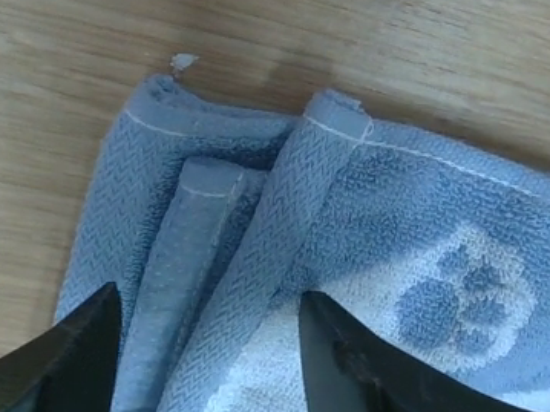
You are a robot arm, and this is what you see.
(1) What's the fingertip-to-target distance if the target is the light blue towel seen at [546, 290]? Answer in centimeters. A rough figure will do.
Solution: 8 cm
